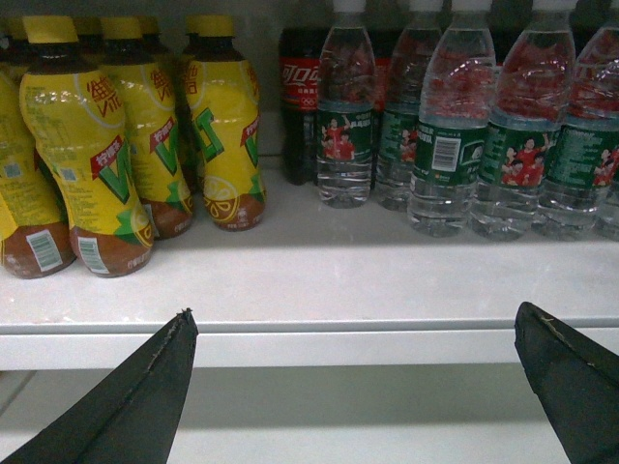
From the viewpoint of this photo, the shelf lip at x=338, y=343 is 0.300 m away.
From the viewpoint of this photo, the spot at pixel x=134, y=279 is 0.346 m away.
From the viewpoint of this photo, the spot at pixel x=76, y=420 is 0.065 m away.
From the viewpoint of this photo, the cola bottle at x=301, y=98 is 0.458 m away.
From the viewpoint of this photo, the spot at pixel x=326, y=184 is 0.461 m away.
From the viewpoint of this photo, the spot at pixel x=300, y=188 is 0.522 m away.
